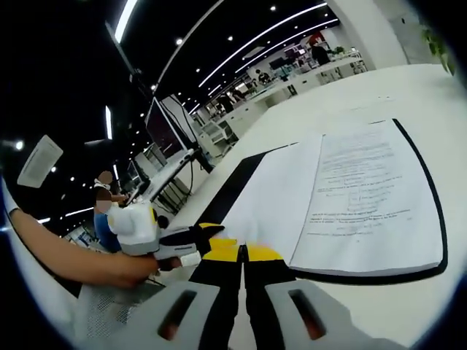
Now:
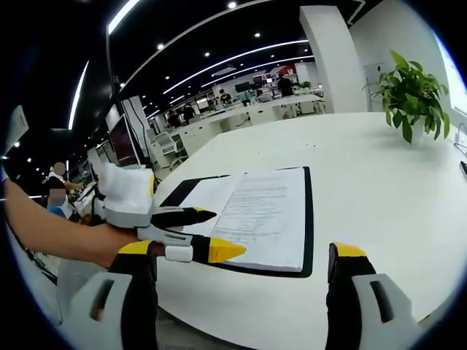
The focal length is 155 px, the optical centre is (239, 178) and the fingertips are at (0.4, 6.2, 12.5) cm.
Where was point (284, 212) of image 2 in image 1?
[403, 176]
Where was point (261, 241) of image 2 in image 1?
[391, 227]
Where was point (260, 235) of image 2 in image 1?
[386, 217]
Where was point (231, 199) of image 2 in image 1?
[320, 168]
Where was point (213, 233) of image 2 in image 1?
[310, 224]
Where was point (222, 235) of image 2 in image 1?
[326, 226]
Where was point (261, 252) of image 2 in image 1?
[396, 246]
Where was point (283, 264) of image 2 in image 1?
[424, 261]
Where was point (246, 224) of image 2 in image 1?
[357, 202]
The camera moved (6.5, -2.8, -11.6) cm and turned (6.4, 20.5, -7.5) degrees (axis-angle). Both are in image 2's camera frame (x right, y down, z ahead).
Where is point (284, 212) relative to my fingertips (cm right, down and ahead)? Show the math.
Match in image 1: (403, 176)
Lens distortion: too large to triangulate
Depth by eye ≈ 28.7 cm
Right of the camera ≈ 8.7 cm
Down from the camera ≈ 6.6 cm
From the fingertips = (right, down, depth) - fingertips = (8.7, 6.6, 28.7) - (0.4, 6.2, 12.5) = (8.3, 0.4, 16.2) cm
Would the fingertips close on that exact spot? no
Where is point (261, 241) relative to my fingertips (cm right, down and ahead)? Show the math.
Match in image 1: (391, 227)
Lens distortion: too large to triangulate
Depth by eye ≈ 24.5 cm
Right of the camera ≈ 3.8 cm
Down from the camera ≈ 10.7 cm
From the fingertips = (right, down, depth) - fingertips = (3.8, 10.7, 24.5) - (0.4, 6.2, 12.5) = (3.4, 4.5, 12.0) cm
Would the fingertips close on that exact spot? no
